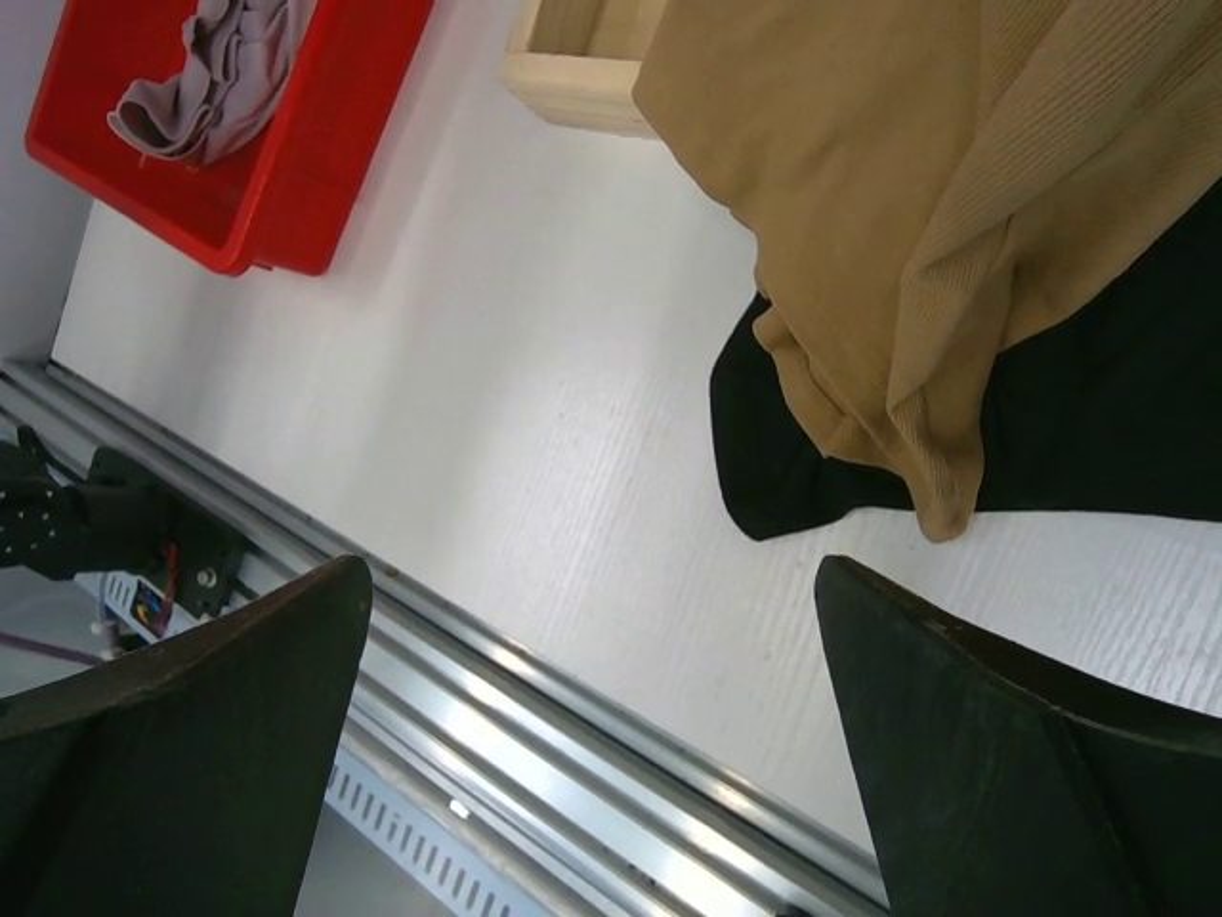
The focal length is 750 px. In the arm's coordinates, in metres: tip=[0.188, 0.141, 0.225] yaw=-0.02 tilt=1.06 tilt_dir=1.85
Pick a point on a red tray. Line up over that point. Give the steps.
Red tray: at (270, 205)
Spot straight below the gripper: (821, 557)
Error right in the picture ≈ -0.300 m
Error up in the picture ≈ 0.204 m
Picture right, in the arm's axes = (cos(yaw), sin(yaw)) = (cos(-0.02), sin(-0.02)) = (1.000, -0.020)
Picture up, in the arm's axes = (-sin(yaw), cos(yaw)) = (0.020, 1.000)
Move = error right × picture right + error up × picture up = -0.300 × (1.000, -0.020) + 0.204 × (0.020, 1.000) = (-0.296, 0.210) m
Target = tip + move = (0.188, 0.141) + (-0.296, 0.210) = (-0.108, 0.351) m
Distance to move = √((-0.296)² + 0.210²) = 0.363 m
Already lined up (within 0.02 m)? 0.363 ≥ 0.02, so no
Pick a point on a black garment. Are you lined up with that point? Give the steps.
Black garment: at (1100, 419)
Spot straight below the gripper: (821, 557)
Error right in the picture ≈ 0.107 m
Error up in the picture ≈ 0.049 m
Picture right, in the arm's axes = (cos(yaw), sin(yaw)) = (cos(-0.02), sin(-0.02)) = (1.000, -0.020)
Picture up, in the arm's axes = (-sin(yaw), cos(yaw)) = (0.020, 1.000)
Move = error right × picture right + error up × picture up = 0.107 × (1.000, -0.020) + 0.049 × (0.020, 1.000) = (0.108, 0.047) m
Target = tip + move = (0.188, 0.141) + (0.108, 0.047) = (0.296, 0.188) m
Distance to move = √(0.108² + 0.047²) = 0.118 m
Lined up (within 0.02 m)? 0.118 ≥ 0.02, so no
